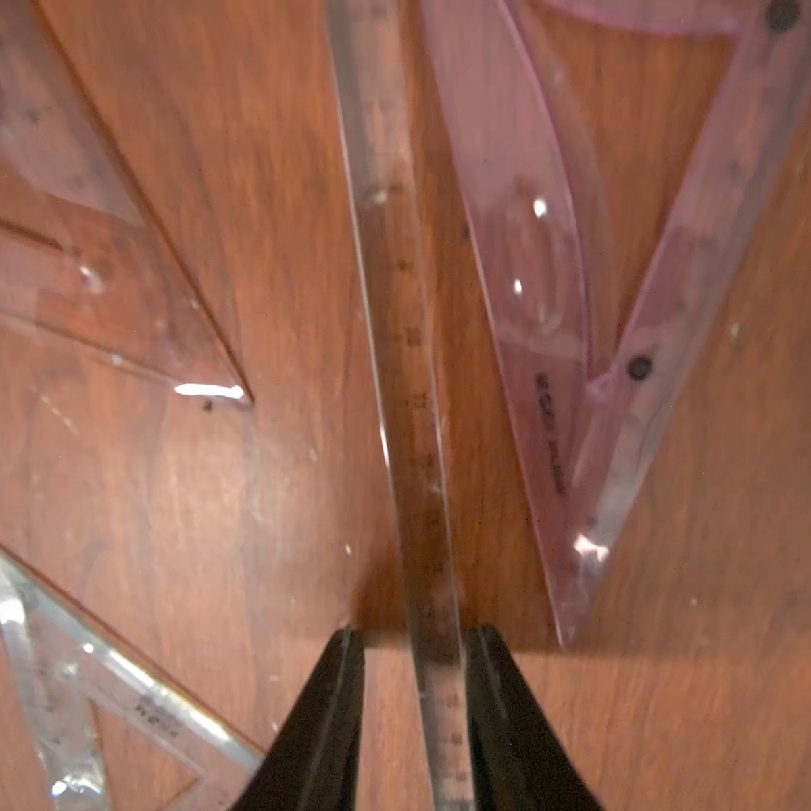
Question: By how much, and which way, is the long straight ruler at pixel 392,234 off to the side of the gripper? Answer in centimeters.
Answer: 0.6 centimetres to the left

Question: what's the forward distance to the long straight ruler at pixel 392,234 from the fingertips along the gripper's axis
Answer in centimeters.
Answer: about 1.4 centimetres

